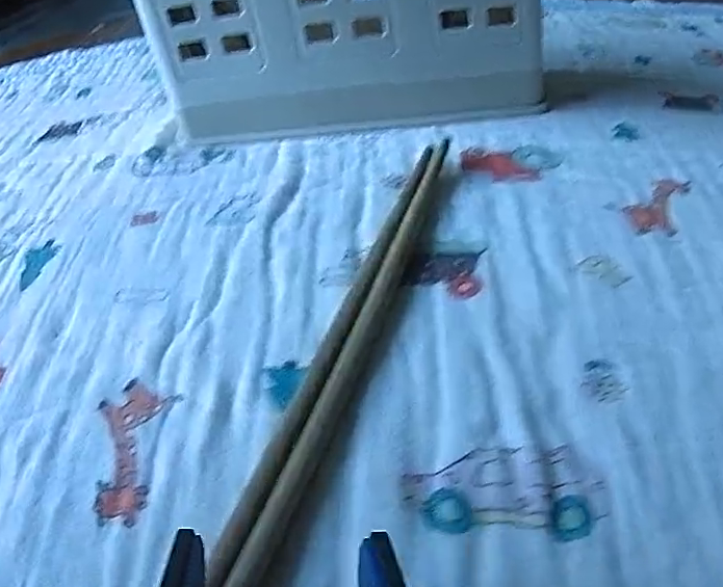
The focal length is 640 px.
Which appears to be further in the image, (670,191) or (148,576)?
(670,191)

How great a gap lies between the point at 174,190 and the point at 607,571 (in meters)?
0.24

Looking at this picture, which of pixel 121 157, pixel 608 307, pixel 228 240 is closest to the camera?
pixel 608 307

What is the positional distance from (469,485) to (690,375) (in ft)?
0.26

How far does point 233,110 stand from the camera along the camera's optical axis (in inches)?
12.03

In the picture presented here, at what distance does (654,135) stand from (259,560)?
0.27 m

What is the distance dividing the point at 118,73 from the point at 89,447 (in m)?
0.35

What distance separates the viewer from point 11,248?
10.54 inches

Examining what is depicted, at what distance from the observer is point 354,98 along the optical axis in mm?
299

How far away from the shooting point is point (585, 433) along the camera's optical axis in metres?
0.17

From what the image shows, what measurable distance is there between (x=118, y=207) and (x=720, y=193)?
270 mm

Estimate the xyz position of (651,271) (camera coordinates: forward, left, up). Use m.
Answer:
(0.213, -0.104, 0.011)

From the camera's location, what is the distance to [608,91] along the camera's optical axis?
0.33m

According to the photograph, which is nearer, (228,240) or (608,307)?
(608,307)

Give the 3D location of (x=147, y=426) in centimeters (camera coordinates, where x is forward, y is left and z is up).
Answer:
(18.3, 6.4, -4.0)

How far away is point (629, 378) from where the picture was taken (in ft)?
0.59

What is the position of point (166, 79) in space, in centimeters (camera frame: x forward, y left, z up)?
(29.8, 9.3, 11.0)

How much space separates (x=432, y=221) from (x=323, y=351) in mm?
78

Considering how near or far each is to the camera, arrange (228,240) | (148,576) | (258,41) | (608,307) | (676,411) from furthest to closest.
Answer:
1. (258,41)
2. (228,240)
3. (608,307)
4. (676,411)
5. (148,576)

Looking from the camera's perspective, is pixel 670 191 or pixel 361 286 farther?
pixel 670 191

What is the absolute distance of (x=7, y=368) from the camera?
20.8cm

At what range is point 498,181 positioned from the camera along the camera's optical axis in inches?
10.29

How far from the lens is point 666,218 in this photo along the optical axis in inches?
9.29
